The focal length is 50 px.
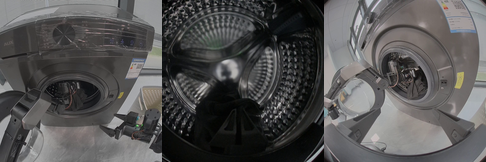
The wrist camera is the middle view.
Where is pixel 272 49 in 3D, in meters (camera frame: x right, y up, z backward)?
(0.139, 0.146, -0.220)

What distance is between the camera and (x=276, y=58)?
24.0 cm

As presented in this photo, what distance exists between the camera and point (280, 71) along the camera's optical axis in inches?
9.85

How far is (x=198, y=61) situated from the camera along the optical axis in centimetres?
12.2

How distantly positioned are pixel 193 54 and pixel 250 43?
184mm

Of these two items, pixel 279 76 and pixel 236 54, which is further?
pixel 279 76

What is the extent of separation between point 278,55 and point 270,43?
0.07 m

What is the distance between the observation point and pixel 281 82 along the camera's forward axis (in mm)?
249

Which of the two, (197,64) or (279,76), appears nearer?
(197,64)

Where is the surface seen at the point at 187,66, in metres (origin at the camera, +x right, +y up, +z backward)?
(-0.175, 0.049, -0.118)

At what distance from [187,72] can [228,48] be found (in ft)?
0.51

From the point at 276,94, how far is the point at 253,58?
0.21 meters

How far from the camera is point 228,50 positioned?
142 mm

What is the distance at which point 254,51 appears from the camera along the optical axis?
17.6 centimetres

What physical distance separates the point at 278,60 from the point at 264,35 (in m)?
0.14

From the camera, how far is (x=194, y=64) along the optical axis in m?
0.12

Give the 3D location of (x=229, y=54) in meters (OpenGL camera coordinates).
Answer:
(-0.037, 0.077, -0.145)

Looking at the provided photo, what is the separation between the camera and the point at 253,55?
6.95 inches

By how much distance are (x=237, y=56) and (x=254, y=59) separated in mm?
63

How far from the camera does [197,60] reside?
0.395 ft
